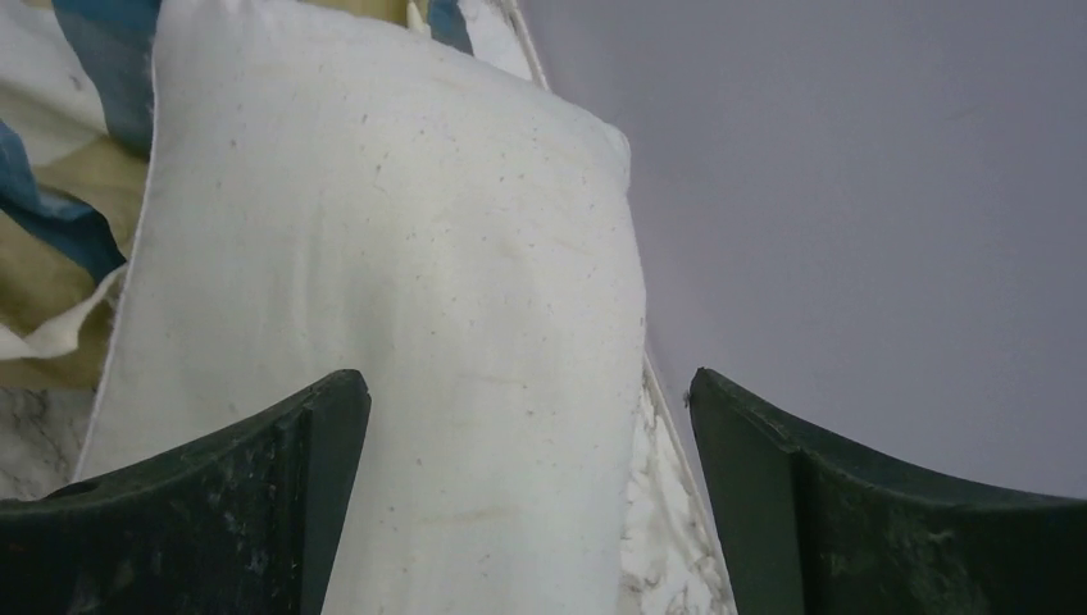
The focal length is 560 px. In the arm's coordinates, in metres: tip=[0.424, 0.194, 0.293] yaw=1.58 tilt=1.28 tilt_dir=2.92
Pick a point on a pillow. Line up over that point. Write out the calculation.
Pillow: pixel (385, 333)
Spot straight below the gripper: (384, 421)
Gap right in the image ≈ -0.003 m
Gap up in the image ≈ 0.037 m
Image right, in the arm's axes = (cos(yaw), sin(yaw)) = (cos(1.58), sin(1.58)) = (-0.009, 1.000)
Image up, in the arm's axes = (-sin(yaw), cos(yaw)) = (-1.000, -0.009)
Move = gap right * image right + gap up * image up = -0.003 * (-0.009, 1.000) + 0.037 * (-1.000, -0.009) = (-0.037, -0.003) m
Target = tip + move = (0.424, 0.194) + (-0.037, -0.003) = (0.387, 0.191) m
Length of the move = sqrt((-0.037)^2 + (-0.003)^2) = 0.037 m
Lined up before moving (within 0.02 m)? 0.037 >= 0.02, so no
